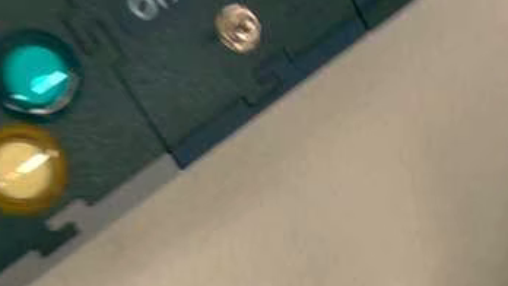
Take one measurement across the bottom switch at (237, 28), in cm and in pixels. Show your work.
Physical size ≈ 1.9 cm
Edge pixels: (237, 3), (237, 53)
Apparent size = 53 − 3 = 50 px
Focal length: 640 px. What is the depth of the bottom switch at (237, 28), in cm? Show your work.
Depth = focal length × physical size ÷ apparent size = 640 × 1.9 ÷ 50 = 24.3 cm
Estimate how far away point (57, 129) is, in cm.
23.0
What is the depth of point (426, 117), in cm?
37.8
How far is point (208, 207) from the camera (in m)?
0.343
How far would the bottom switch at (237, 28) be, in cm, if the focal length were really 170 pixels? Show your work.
Depth = focal length × physical size ÷ apparent size = 170 × 1.9 ÷ 50 = 6.5 cm
